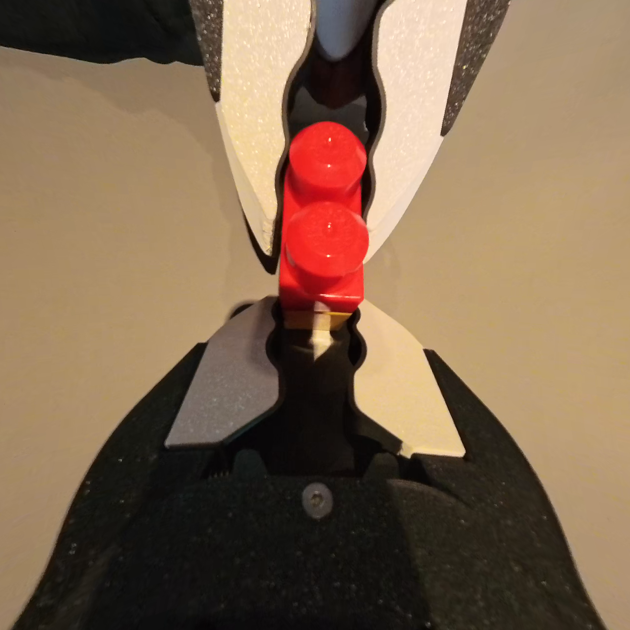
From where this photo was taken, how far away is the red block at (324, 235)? about 0.081 metres
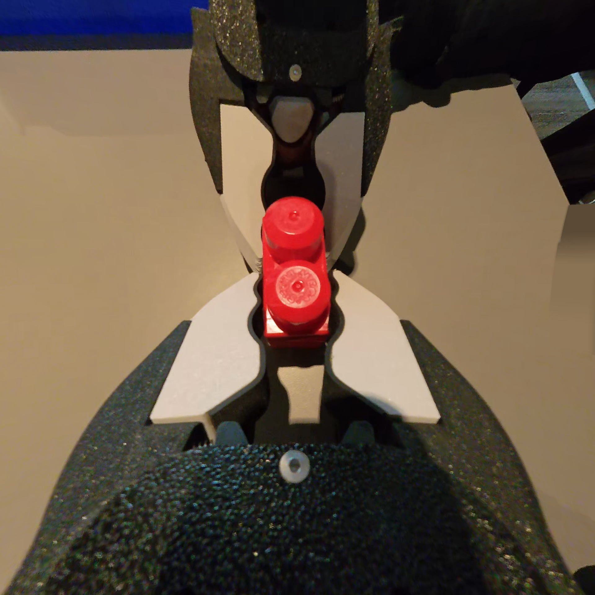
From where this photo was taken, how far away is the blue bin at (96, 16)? about 0.240 metres
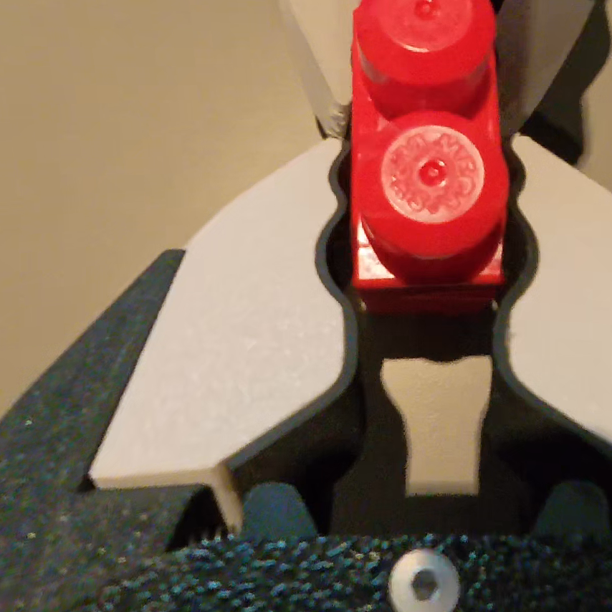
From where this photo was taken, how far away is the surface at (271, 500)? about 0.066 metres
